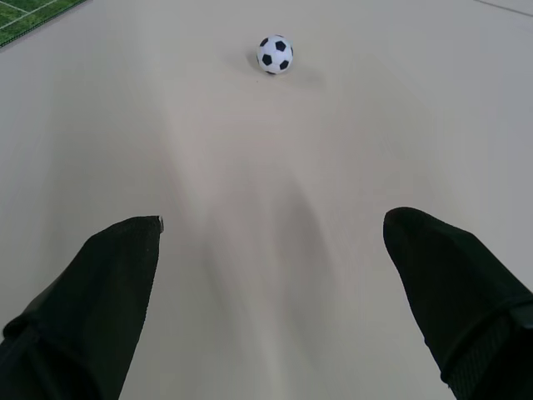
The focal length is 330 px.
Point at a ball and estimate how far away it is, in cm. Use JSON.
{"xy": [275, 50], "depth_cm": 19.3}
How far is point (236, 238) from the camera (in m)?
0.147
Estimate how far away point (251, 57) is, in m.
0.214
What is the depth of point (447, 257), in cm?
7.0
